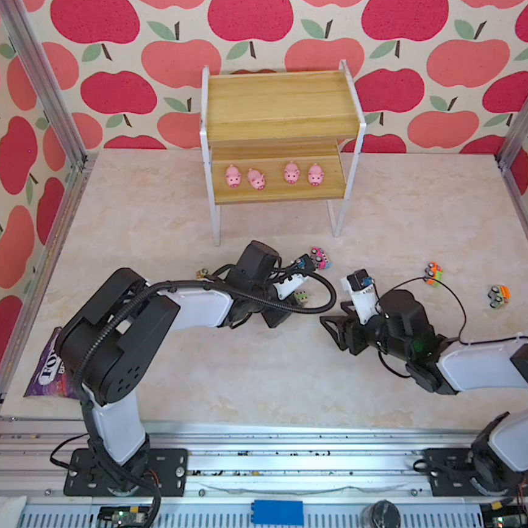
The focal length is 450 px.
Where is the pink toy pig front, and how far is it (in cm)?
(315, 174), 95.0 cm
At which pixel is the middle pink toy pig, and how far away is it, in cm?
(256, 180), 93.6 cm
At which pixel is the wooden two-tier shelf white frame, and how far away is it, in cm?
(269, 136), 80.2 cm
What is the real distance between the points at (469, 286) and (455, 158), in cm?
40.5
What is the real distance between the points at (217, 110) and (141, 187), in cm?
42.1
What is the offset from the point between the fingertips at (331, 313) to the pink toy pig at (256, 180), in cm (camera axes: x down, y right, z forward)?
-27.3, -15.2, 2.8
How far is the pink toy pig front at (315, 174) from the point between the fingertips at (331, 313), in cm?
29.1
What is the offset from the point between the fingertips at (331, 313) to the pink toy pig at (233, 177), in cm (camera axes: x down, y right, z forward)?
-27.9, -20.2, 3.6
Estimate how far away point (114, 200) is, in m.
1.148
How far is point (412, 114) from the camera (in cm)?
117.2
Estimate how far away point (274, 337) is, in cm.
91.2
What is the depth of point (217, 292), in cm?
66.8
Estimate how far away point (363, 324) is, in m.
0.811
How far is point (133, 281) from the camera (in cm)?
53.3
